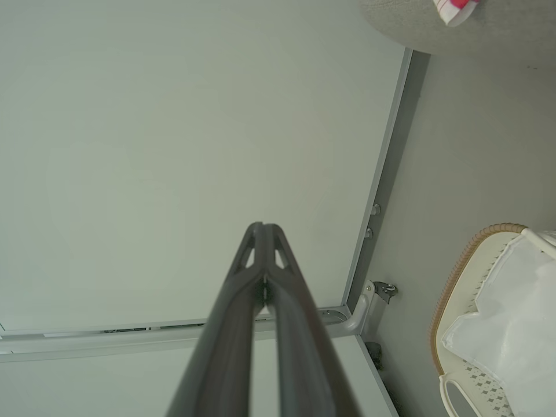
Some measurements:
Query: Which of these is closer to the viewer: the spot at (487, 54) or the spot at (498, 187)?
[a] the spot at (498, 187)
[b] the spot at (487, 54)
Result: [b] the spot at (487, 54)
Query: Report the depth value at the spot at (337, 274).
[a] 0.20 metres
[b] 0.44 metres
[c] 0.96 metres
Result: [c] 0.96 metres
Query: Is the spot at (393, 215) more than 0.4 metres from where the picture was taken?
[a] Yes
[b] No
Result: [a] Yes
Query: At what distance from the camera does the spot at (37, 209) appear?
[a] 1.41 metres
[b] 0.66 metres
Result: [b] 0.66 metres
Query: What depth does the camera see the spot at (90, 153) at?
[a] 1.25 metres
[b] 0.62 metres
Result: [b] 0.62 metres
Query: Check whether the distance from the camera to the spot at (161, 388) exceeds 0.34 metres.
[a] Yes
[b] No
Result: [a] Yes
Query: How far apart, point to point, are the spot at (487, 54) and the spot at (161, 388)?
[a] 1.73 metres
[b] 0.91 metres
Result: [b] 0.91 metres
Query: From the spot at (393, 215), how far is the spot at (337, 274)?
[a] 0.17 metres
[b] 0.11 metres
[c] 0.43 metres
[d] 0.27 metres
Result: [d] 0.27 metres
